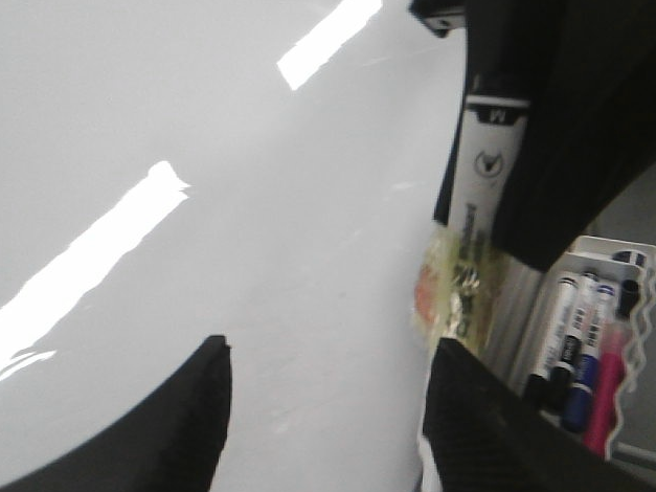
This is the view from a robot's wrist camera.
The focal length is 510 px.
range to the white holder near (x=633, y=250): 537 mm.
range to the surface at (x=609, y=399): 388 mm.
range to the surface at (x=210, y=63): 286 mm.
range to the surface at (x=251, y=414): 206 mm.
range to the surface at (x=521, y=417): 83 mm.
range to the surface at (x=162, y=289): 217 mm.
